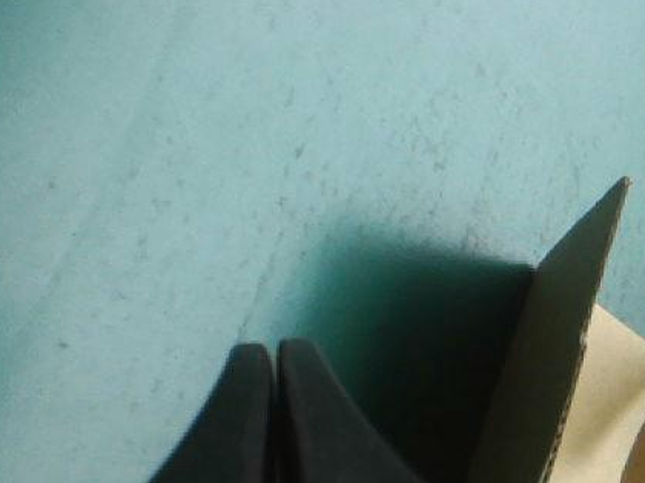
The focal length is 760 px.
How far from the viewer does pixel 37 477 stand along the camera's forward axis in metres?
0.23

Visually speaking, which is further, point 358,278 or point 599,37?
point 599,37

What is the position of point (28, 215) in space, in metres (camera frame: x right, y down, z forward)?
(-0.092, -0.008, 0.233)

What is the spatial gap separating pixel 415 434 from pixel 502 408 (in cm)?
3.6

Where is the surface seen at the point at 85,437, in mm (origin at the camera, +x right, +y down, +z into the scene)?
(-75, 62, 239)

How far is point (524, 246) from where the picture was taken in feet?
1.19

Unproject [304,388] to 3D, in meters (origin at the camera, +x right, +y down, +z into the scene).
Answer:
(-0.002, 0.019, 0.100)

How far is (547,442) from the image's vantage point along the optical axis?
24.5 cm

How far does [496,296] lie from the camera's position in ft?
1.15

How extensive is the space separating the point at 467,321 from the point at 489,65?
0.397 feet

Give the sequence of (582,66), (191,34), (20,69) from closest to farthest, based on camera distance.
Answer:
(20,69), (191,34), (582,66)

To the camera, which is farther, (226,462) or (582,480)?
(582,480)

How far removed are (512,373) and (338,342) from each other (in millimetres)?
78

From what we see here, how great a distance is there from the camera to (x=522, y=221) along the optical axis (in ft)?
1.20

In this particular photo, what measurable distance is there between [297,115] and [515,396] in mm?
138

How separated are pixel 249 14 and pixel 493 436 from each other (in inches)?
7.51

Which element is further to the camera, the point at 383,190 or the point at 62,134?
the point at 383,190

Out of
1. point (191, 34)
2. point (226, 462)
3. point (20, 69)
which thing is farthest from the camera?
point (191, 34)

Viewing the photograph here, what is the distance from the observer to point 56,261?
237 mm

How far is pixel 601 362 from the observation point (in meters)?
0.37

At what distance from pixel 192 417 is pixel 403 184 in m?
0.13

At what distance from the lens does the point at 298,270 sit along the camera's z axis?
290 millimetres

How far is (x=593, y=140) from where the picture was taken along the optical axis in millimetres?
400
